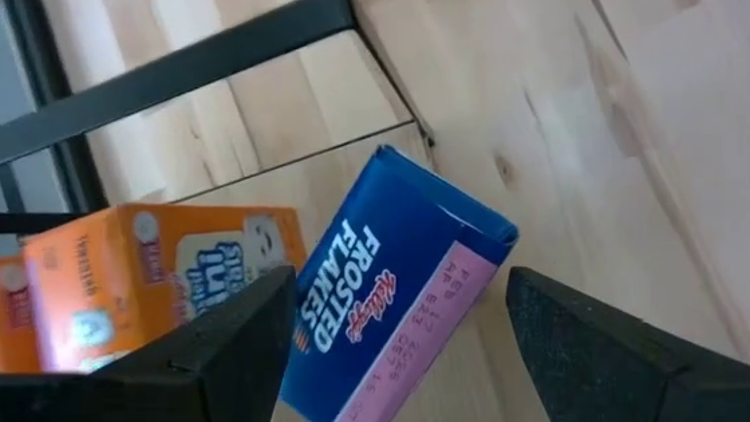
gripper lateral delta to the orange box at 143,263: 0.078 meters to the left
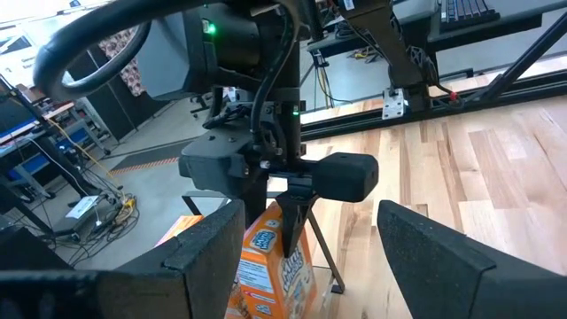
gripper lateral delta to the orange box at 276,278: 0.019 meters to the left
